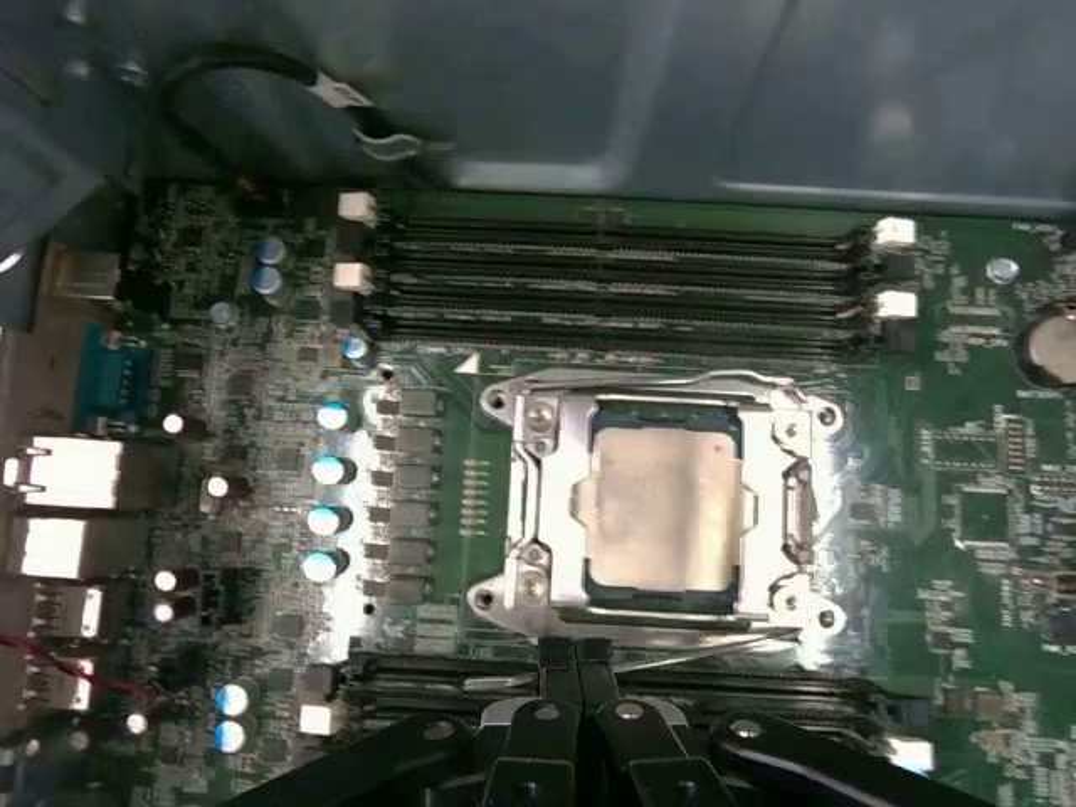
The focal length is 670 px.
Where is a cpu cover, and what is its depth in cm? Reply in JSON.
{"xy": [540, 505], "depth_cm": 18.2}
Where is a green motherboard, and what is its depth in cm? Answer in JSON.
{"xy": [975, 486], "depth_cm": 18.7}
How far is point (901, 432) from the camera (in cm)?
18.9
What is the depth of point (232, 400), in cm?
19.2
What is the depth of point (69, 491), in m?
0.160
